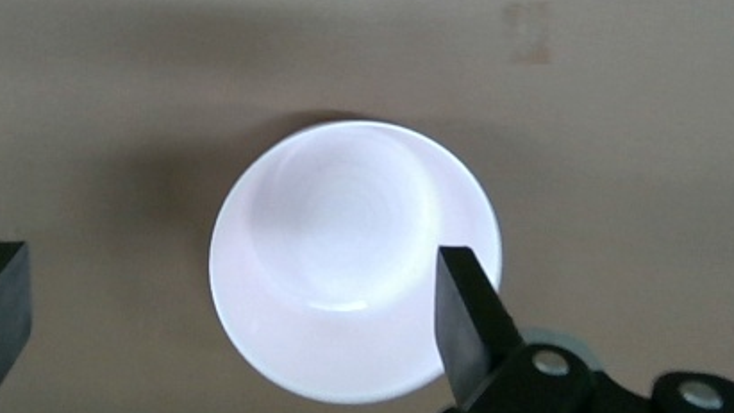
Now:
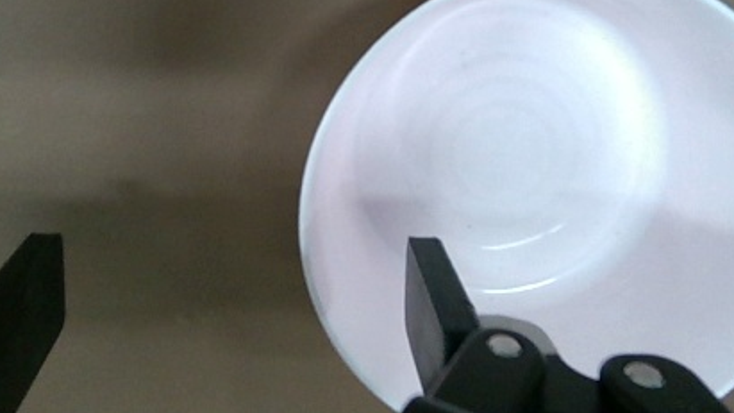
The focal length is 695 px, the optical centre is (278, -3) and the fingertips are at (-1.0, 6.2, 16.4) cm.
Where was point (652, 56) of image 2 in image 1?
[431, 172]
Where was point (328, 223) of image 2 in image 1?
[229, 245]
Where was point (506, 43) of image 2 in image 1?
[349, 155]
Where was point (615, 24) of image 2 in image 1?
[411, 150]
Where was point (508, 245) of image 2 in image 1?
[340, 279]
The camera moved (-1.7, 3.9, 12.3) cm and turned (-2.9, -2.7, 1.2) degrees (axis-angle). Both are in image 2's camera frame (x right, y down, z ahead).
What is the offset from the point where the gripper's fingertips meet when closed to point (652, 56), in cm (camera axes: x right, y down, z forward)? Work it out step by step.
In image 1: (431, 172)
Lens distortion: small
Without the rotation = (431, 172) rotated by (2.9, 2.7, -1.2) degrees = (467, 133)
Parallax in x = 467 - 652 = -185 px
Pixels from centre = 467 - 278 = 189 px
Depth = (focal length · move right - pixels from centre · move ahead) / parallax = (695 · (-1.7) - 189 · 12.3) / (-185) = (-1181.5 - 2324.7) / (-185) = -3506.2 / (-185) = 19.0 cm
Right of the camera = (x - centre x) · depth / focal length = (652 - 278) · 19.0 / 695 = 10.2 cm
Down from the camera = (y - centre y) · depth / focal length = (56 - (-3)) · 19.0 / 695 = 1.6 cm
Offset = (right, down, depth) - fingertips = (10.2, 1.6, 19.0) - (-1.0, 6.2, 16.4) = (11.2, -4.6, 2.6) cm
Is that point where the fingertips would close? no
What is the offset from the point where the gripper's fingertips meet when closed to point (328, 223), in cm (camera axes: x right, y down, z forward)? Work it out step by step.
In image 1: (229, 245)
Lens distortion: small
Without the rotation = (229, 245) rotated by (2.9, 2.7, -1.2) degrees = (267, 206)
Parallax in x = 267 - 328 = -61 px
Pixels from centre = 267 - 278 = -11 px
Depth = (focal length · move right - pixels from centre · move ahead) / parallax = (695 · (-1.7) - (-11) · 12.3) / (-61) = (-1181.5 - (-135.3)) / (-61) = -1046.2 / (-61) = 17.2 cm
Right of the camera = (x - centre x) · depth / focal length = (328 - 278) · 17.2 / 695 = 1.2 cm
Down from the camera = (y - centre y) · depth / focal length = (223 - (-3)) · 17.2 / 695 = 5.6 cm
Offset = (right, down, depth) - fingertips = (1.2, 5.6, 17.2) - (-1.0, 6.2, 16.4) = (2.2, -0.6, 0.8) cm
Is that point where the fingertips would close? maybe
